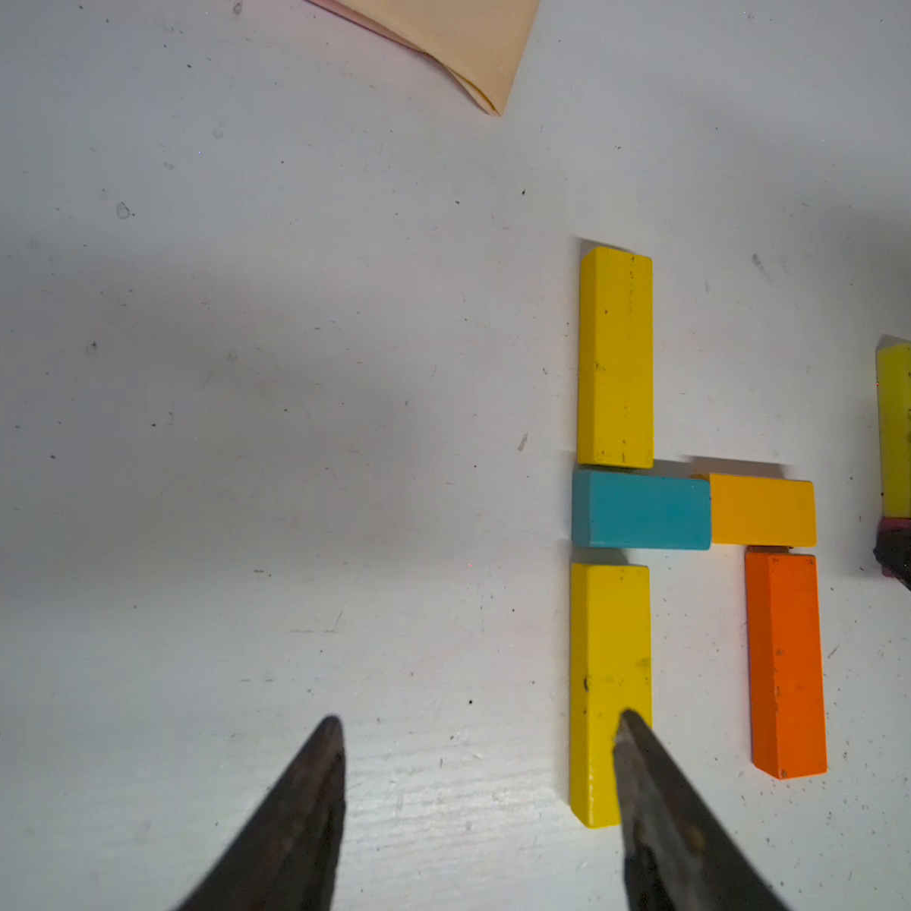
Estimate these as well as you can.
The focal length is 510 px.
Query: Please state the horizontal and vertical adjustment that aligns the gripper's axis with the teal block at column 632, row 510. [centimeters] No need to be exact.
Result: right by 7 cm, then down by 3 cm
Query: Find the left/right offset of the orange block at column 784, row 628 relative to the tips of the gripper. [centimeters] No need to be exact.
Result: right by 14 cm
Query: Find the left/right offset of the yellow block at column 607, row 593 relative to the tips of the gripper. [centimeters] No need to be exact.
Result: right by 5 cm
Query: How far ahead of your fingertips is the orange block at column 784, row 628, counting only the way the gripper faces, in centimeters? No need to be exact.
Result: 11 cm
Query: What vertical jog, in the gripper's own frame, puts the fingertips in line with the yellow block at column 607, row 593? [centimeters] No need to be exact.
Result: down by 5 cm
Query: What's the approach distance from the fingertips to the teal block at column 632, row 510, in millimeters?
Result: 115 mm
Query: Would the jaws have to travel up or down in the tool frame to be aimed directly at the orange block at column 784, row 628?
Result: down
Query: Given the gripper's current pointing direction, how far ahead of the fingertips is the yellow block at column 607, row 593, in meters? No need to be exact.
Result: 0.10 m
